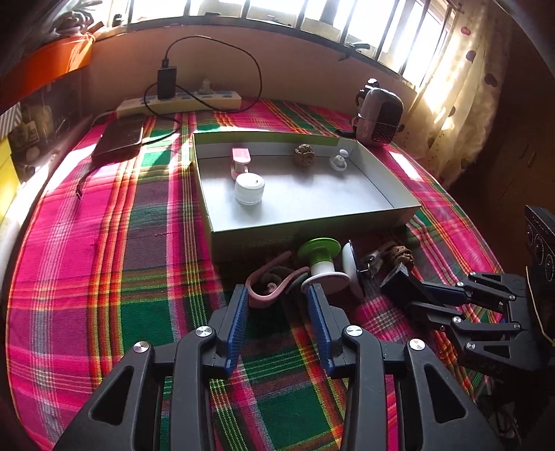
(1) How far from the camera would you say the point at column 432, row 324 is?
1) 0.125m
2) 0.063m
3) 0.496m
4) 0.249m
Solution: 1
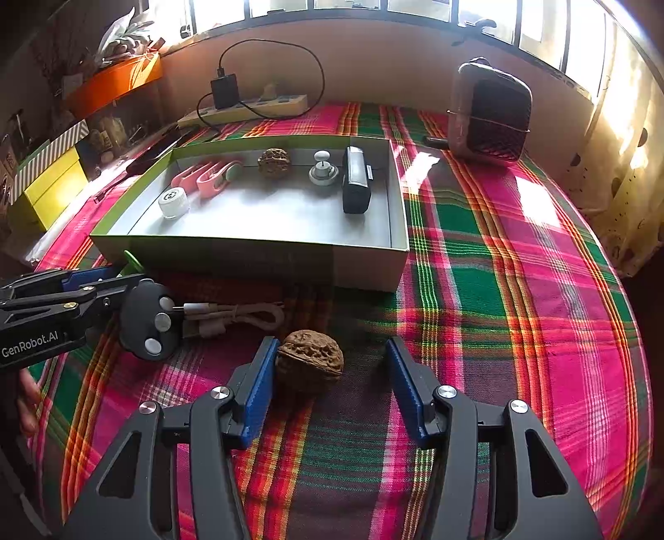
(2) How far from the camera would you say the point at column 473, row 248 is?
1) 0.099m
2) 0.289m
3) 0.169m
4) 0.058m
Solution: 3
